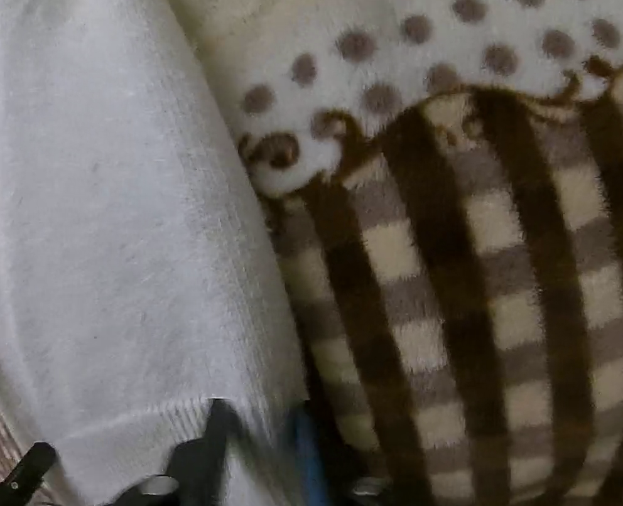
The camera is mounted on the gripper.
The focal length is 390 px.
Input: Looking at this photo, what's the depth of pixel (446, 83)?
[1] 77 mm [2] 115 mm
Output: 1
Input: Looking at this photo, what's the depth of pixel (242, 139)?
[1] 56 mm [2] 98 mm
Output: 2
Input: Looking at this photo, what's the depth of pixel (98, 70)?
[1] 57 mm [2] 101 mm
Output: 2
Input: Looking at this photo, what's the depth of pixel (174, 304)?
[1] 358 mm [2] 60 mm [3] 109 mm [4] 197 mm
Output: 3
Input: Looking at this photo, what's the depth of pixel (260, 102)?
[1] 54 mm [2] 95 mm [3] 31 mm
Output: 2
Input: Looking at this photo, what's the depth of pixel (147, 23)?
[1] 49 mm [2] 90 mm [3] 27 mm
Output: 2
